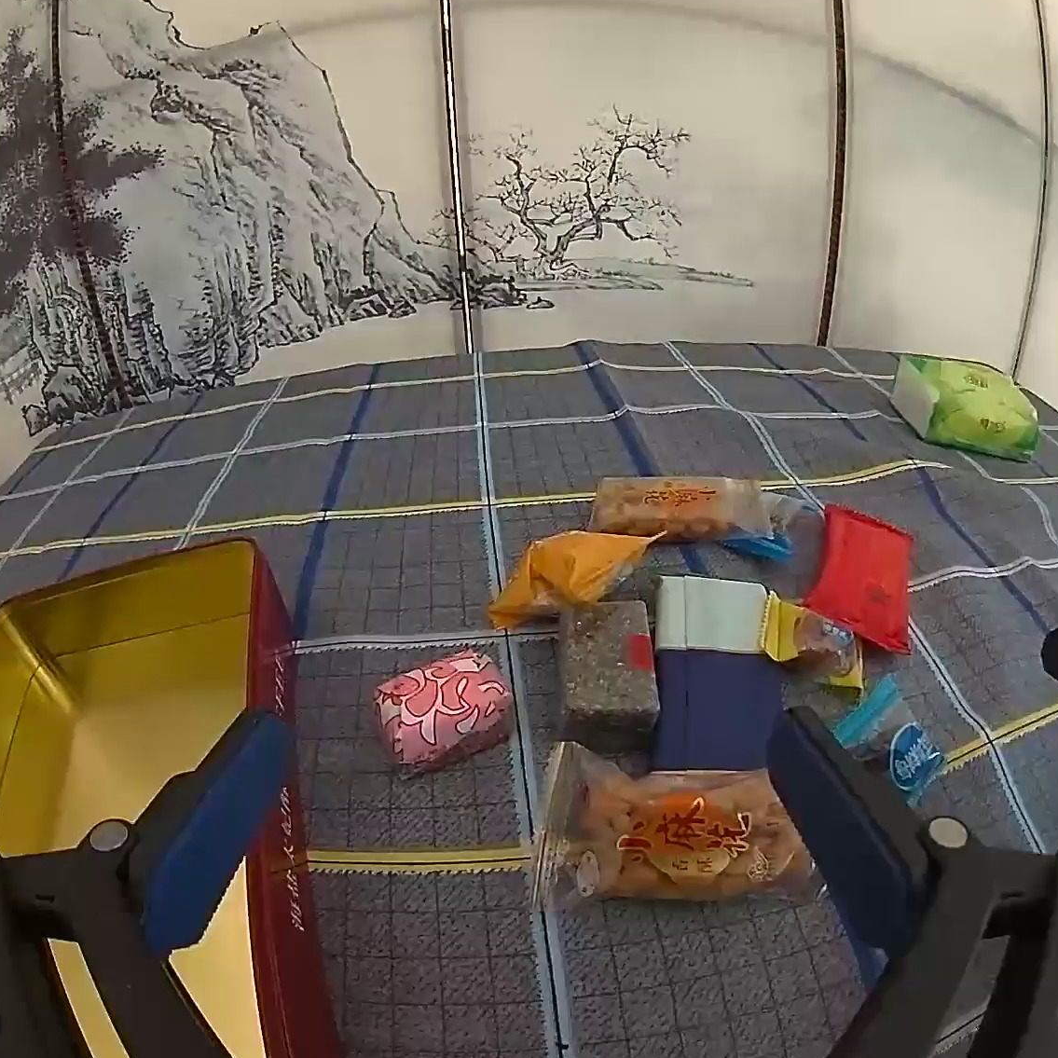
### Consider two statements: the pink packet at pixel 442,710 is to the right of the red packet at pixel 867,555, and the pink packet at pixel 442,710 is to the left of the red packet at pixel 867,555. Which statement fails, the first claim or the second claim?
the first claim

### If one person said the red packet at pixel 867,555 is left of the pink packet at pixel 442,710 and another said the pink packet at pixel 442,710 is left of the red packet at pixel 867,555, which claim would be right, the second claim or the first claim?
the second claim

